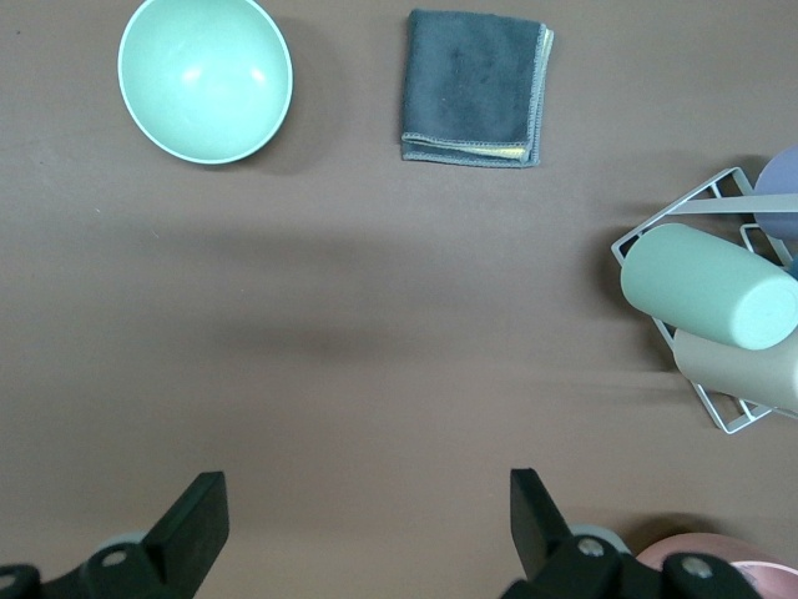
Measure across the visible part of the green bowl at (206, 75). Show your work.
Actual span ≈ 13.1 cm
Edge pixels: (120, 81), (292, 81)
Span in the image = 292 − 120 = 172 px
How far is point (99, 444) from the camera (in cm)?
48.8
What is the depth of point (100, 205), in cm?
44.6
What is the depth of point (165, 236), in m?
0.451
